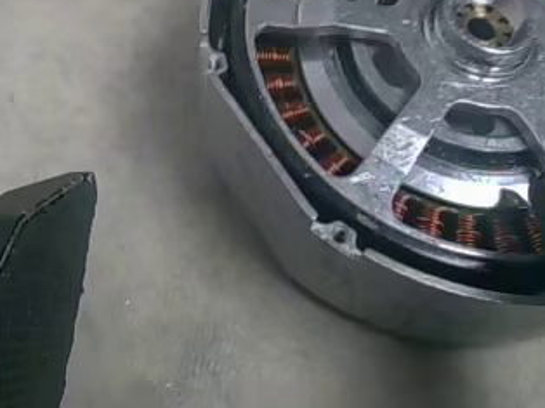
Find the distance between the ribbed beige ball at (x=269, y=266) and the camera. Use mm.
not found

I want to know how far the spoked wheel at (x=446, y=87) is from the spot at (x=14, y=363). Use mm.
79

